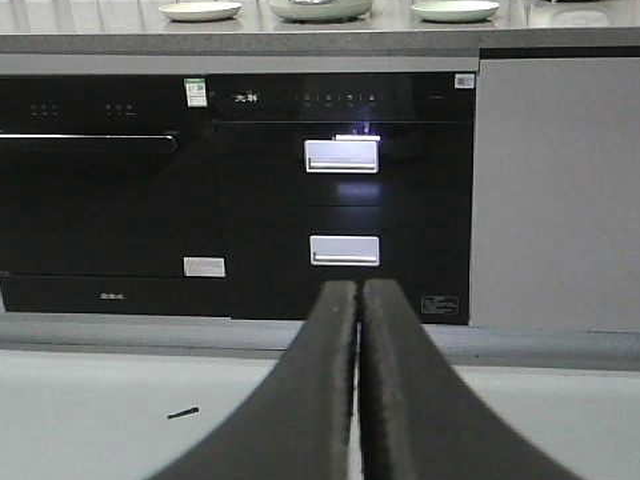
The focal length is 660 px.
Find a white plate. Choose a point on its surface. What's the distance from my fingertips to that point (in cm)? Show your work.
Where the fingertips would meet: pixel (359, 330), depth ~ 12.0 cm
White plate: pixel (434, 11), depth ~ 141.4 cm
Ahead = object depth - fingertip depth = 141.4 - 12.0 = 129.4 cm
Right of the fingertips ~ 15.9 cm
Down from the fingertips ~ -35.9 cm
Total distance = sqrt(ahead**2 + right**2 + down**2) = sqrt(129.4**2 + 15.9**2 + (-35.9)**2) = 135.2 cm
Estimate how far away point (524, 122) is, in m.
1.401
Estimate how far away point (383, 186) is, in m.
1.491
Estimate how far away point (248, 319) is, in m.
1.656
